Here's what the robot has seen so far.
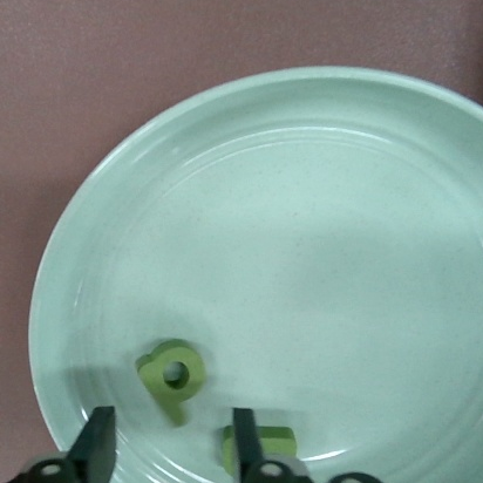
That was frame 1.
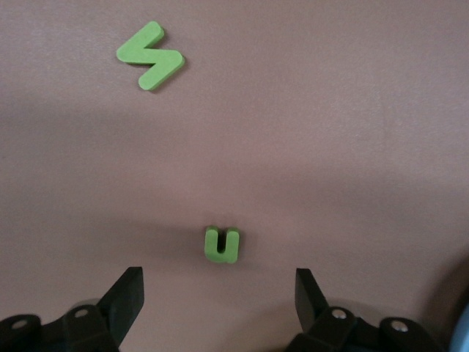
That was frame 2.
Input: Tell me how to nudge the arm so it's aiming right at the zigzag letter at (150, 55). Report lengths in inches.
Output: Shift it 1.6 inches to the left and 5.3 inches up.
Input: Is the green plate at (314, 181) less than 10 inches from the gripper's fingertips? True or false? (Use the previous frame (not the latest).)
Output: true
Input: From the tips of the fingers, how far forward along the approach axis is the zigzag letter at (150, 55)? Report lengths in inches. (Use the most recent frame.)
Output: That'd be 0.7 inches.
